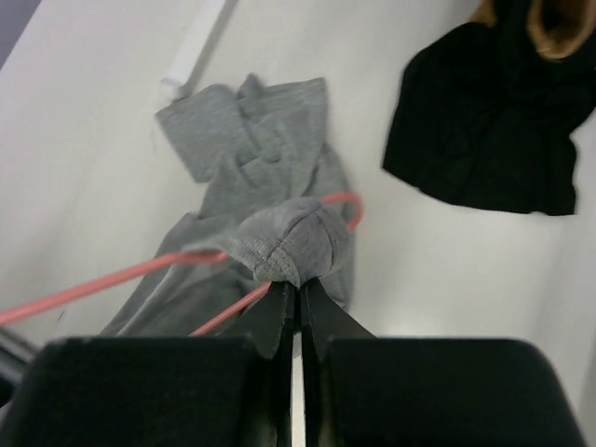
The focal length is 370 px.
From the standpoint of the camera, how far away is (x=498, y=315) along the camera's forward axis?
33.5 cm

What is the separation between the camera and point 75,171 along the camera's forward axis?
1.501 ft

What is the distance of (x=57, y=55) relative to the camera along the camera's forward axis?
0.51 metres

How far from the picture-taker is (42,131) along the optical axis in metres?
0.48

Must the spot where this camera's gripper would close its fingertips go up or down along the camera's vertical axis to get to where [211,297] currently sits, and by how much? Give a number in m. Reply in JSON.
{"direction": "down", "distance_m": 0.054}

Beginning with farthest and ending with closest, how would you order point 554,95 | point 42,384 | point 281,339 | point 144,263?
point 144,263 > point 554,95 > point 281,339 > point 42,384

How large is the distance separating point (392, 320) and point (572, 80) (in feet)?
0.92

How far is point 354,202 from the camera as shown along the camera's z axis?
0.38m

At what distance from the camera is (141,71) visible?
472 millimetres

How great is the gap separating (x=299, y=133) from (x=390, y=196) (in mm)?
120

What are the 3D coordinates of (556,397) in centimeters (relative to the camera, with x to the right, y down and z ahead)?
(2.2, 1.5, 3.1)

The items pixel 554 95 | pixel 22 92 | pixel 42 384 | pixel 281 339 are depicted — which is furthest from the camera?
pixel 22 92

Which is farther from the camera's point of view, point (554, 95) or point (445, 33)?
point (445, 33)

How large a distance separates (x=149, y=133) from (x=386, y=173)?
0.953 feet

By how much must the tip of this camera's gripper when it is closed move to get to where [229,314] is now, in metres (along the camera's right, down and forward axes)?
(-0.072, 0.069, 0.223)

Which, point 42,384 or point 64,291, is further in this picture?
point 64,291

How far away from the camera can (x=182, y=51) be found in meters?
0.44

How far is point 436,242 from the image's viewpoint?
36.0 centimetres

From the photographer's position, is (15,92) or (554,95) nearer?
(554,95)

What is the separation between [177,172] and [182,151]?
0.089 ft

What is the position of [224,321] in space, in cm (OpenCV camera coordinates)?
(-7.9, 9.7, 37.5)

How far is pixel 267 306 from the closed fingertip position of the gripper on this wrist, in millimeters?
49

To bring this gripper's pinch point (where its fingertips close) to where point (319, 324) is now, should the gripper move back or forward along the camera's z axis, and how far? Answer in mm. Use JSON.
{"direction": "back", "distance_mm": 62}

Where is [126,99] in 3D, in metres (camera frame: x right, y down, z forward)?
(-0.227, -0.166, 0.467)

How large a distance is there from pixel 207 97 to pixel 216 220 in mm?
160

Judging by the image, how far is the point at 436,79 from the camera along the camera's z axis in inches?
14.75

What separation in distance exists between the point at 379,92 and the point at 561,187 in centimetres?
20.4
